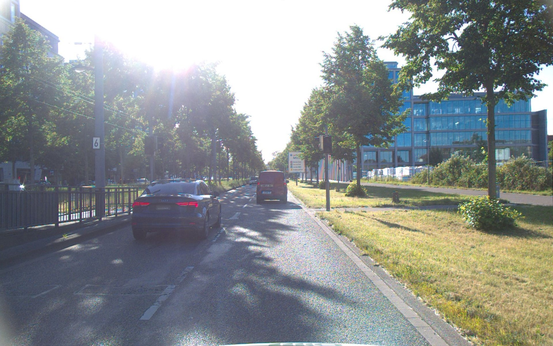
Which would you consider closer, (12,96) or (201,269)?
(201,269)

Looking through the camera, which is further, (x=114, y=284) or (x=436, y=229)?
(x=436, y=229)

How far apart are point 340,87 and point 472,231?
21.4 m

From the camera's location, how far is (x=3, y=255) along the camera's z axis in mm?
8441

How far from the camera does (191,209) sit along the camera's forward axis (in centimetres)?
1000

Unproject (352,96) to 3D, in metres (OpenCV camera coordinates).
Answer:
(5.05, -4.94, 32.74)

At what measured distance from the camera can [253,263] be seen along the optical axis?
8.38 meters

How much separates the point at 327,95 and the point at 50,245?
26914 mm

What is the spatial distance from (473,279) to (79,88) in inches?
1644

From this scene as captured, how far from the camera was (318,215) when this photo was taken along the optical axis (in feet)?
58.2

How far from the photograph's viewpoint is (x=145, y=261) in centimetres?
859

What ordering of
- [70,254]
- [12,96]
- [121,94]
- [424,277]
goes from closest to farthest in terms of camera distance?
[424,277]
[70,254]
[121,94]
[12,96]

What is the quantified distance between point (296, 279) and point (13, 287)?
13.3ft

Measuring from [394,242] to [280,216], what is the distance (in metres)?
8.62

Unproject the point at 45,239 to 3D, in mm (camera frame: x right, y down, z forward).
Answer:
(-5112, 1436, 10093)

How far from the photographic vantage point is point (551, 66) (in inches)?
464

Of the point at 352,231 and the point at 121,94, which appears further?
the point at 121,94

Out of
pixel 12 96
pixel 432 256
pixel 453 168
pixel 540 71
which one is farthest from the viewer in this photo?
pixel 453 168

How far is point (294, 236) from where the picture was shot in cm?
1205

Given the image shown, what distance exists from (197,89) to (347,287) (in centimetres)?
1679

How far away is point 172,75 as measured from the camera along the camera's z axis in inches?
816

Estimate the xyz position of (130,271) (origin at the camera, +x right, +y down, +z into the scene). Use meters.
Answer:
(-2.49, 1.59, 7.68)

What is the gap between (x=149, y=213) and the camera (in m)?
9.90
